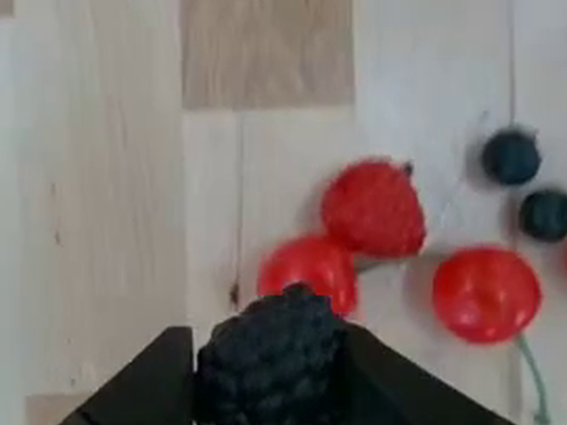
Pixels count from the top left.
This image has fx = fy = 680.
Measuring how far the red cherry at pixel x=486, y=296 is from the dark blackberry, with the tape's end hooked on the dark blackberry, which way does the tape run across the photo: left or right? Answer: right
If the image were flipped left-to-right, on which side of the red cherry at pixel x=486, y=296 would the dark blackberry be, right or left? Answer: right
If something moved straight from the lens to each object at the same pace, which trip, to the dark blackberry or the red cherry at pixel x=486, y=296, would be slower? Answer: the red cherry
